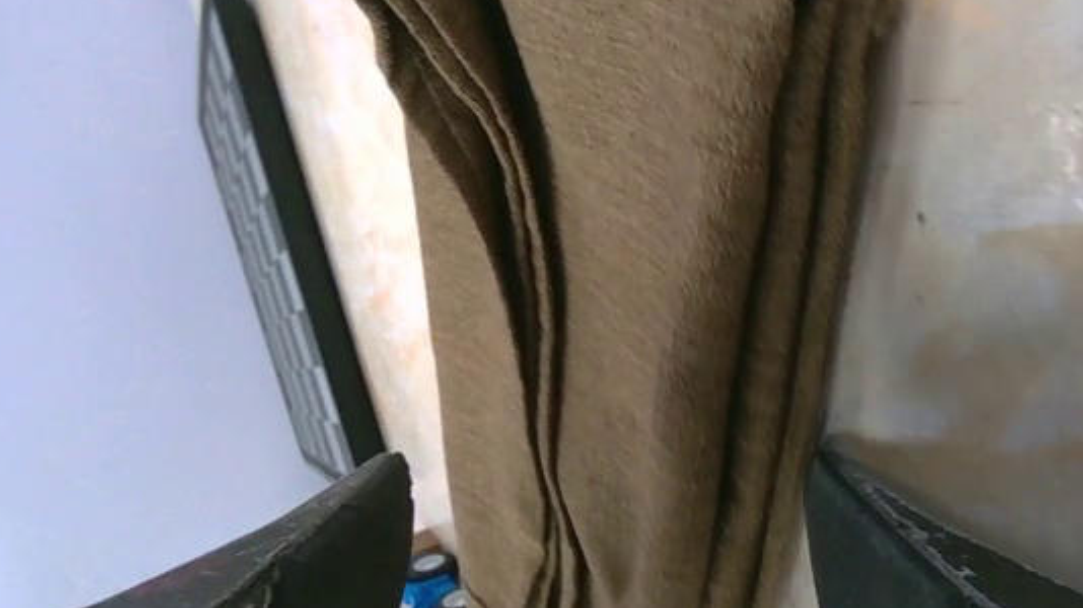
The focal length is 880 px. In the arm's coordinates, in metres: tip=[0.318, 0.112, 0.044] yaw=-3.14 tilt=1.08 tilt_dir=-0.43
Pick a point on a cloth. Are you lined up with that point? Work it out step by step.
Cloth: pixel (623, 41)
Where the gripper would land if lowered straight down: (661, 453)
Offset right in the picture ≈ -0.025 m
Offset up in the picture ≈ 0.065 m
Picture right, in the arm's axes = (cos(yaw), sin(yaw)) = (cos(-3.14), sin(-3.14)) = (-1.000, -0.002)
Picture up, in the arm's axes = (-sin(yaw), cos(yaw)) = (0.002, -1.000)
Move = offset right × picture right + offset up × picture up = -0.025 × (-1.000, -0.002) + 0.065 × (0.002, -1.000) = (0.025, -0.065) m
Target = tip + move = (0.318, 0.112) + (0.025, -0.065) = (0.343, 0.047) m
Length of the move = √(0.025² + (-0.065)²) = 0.070 m
Lined up (within 0.02 m)? 0.070 ≥ 0.02, so no
